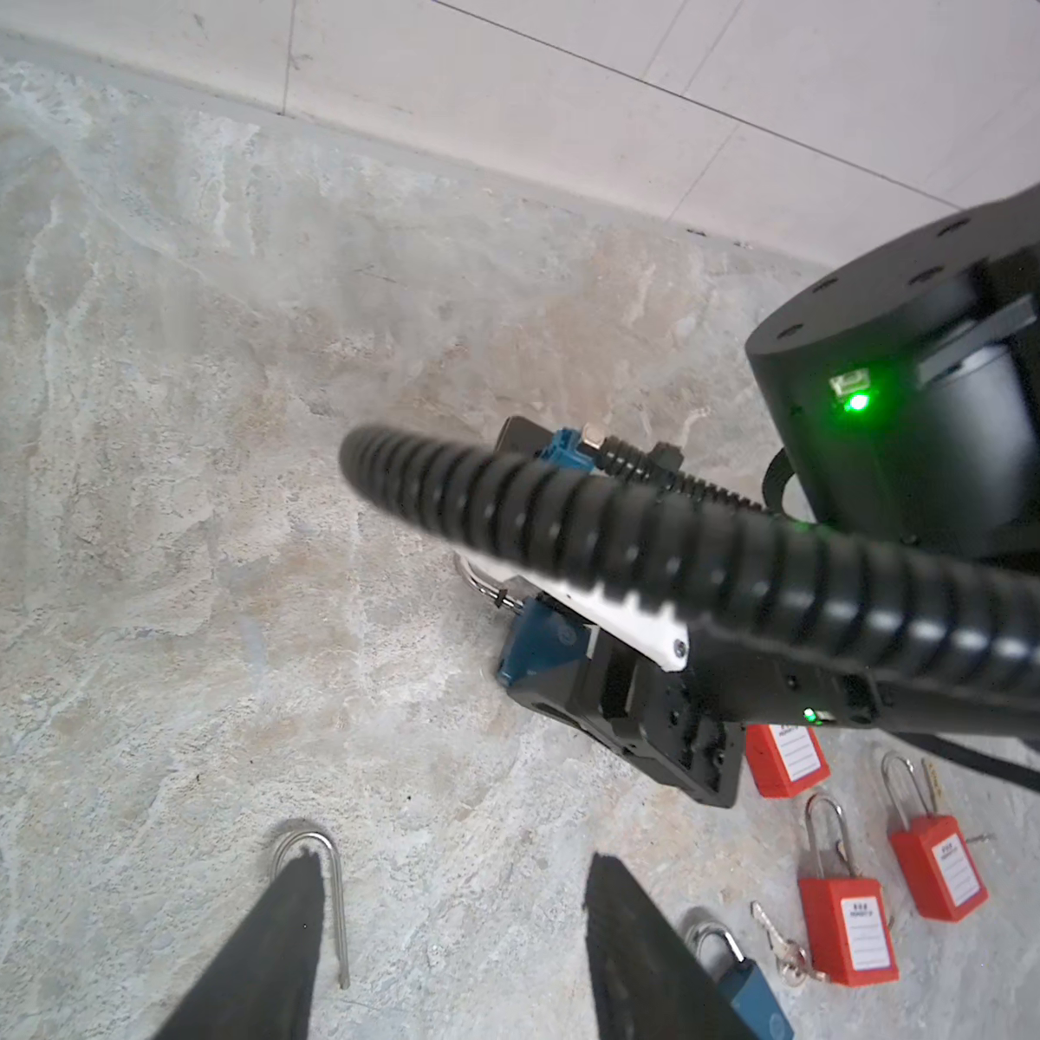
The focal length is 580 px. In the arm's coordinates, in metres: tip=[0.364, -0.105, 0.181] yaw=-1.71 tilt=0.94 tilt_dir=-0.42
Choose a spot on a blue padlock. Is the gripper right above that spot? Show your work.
Blue padlock: at (745, 987)
Going straight down, the gripper lands at: (295, 854)
Error right in the image ≈ 0.218 m
Error up in the image ≈ -0.057 m
Image right, in the arm's axes = (cos(yaw), sin(yaw)) = (cos(-1.71), sin(-1.71)) = (-0.139, -0.990)
Image up, in the arm's axes = (-sin(yaw), cos(yaw)) = (0.990, -0.139)
Move = error right × image right + error up × image up = 0.218 × (-0.139, -0.990) + (-0.057) × (0.990, -0.139) = (-0.087, -0.208) m
Target = tip + move = (0.364, -0.105) + (-0.087, -0.208) = (0.277, -0.313) m
Length of the move = √((-0.087)² + (-0.208)²) = 0.225 m
Lined up (within 0.02 m)? 0.225 ≥ 0.02, so no
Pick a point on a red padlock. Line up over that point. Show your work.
Red padlock: at (786, 756)
Going straight down, the gripper lands at: (295, 854)
Error right in the image ≈ 0.263 m
Error up in the image ≈ 0.043 m
Image right, in the arm's axes = (cos(yaw), sin(yaw)) = (cos(-1.71), sin(-1.71)) = (-0.139, -0.990)
Image up, in the arm's axes = (-sin(yaw), cos(yaw)) = (0.990, -0.139)
Move = error right × image right + error up × image up = 0.263 × (-0.139, -0.990) + 0.043 × (0.990, -0.139) = (0.006, -0.266) m
Target = tip + move = (0.364, -0.105) + (0.006, -0.266) = (0.370, -0.371) m
Length of the move = √(0.006² + (-0.266)²) = 0.266 m
Already lined up (within 0.02 m)? 0.266 ≥ 0.02, so no
